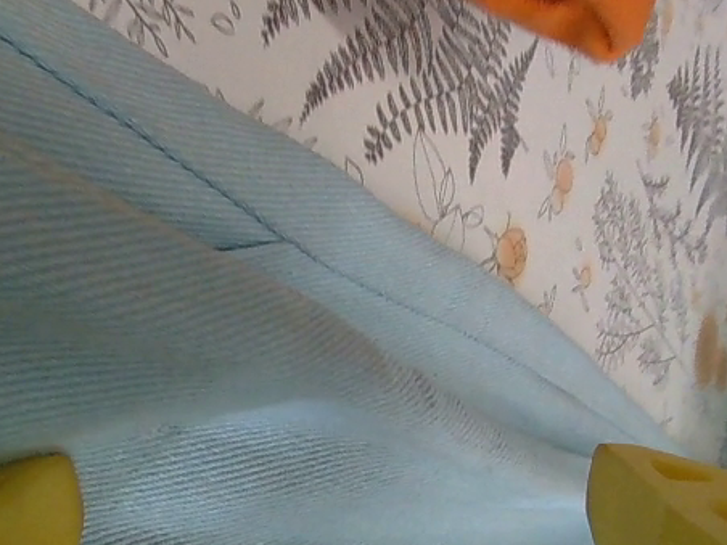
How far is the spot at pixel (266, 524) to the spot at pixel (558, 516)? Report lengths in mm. 124mm.
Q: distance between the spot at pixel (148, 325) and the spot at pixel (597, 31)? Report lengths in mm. 97mm.
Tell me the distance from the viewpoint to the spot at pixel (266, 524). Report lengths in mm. 124mm.
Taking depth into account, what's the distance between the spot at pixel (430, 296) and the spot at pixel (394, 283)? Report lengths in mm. 14mm.
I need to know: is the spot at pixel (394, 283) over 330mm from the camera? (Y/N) N.
